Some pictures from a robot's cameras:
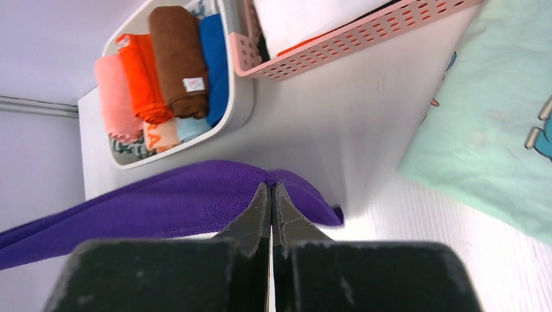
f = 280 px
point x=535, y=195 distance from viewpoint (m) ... 0.258
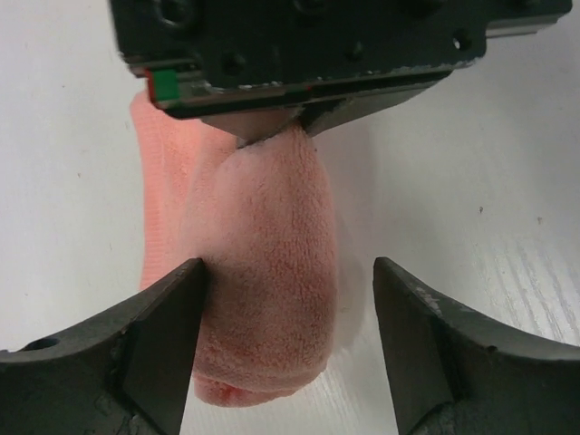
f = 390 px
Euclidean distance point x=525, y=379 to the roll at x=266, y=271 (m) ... 0.091
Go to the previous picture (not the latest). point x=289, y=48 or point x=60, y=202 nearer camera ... point x=289, y=48
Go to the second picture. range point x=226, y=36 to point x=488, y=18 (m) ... 0.046
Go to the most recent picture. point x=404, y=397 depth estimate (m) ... 0.106
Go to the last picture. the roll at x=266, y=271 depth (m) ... 0.133
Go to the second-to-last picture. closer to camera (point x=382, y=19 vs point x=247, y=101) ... point x=382, y=19
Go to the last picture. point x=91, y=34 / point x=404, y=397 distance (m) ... 0.251
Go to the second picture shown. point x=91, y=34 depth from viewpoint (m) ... 0.232
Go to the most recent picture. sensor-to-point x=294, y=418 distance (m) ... 0.174
